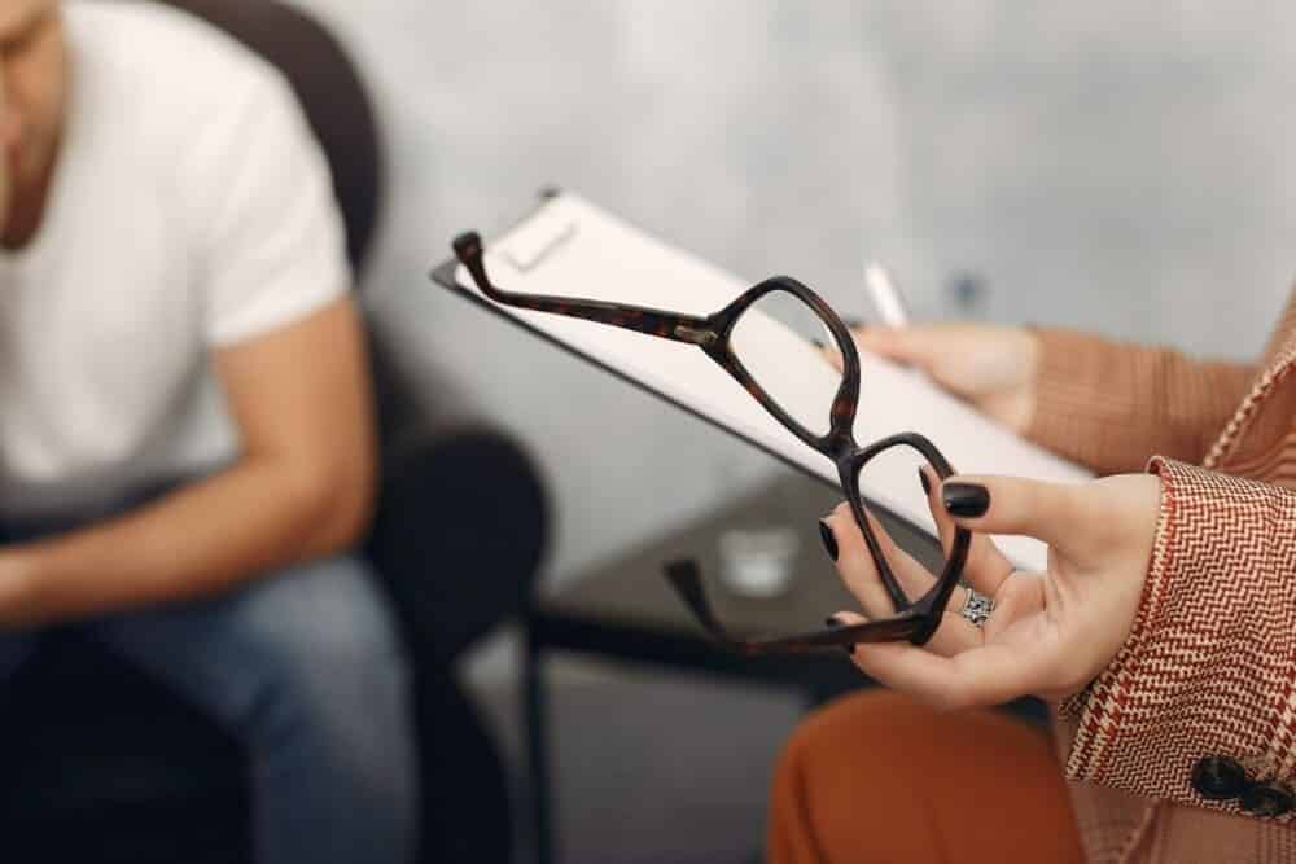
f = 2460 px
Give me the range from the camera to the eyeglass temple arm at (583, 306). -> 82.5 cm
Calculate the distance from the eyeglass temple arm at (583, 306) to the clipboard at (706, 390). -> 9.2 cm
